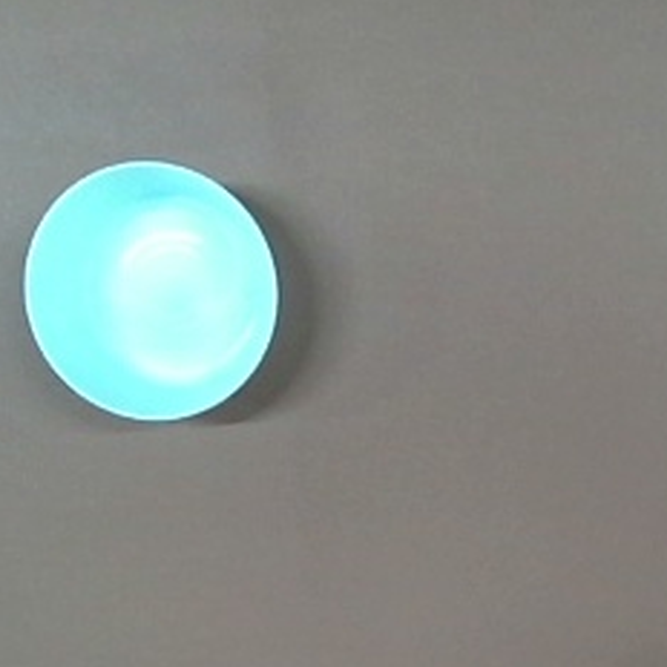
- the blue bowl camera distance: 21.8 inches.
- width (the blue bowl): 4.8 inches.
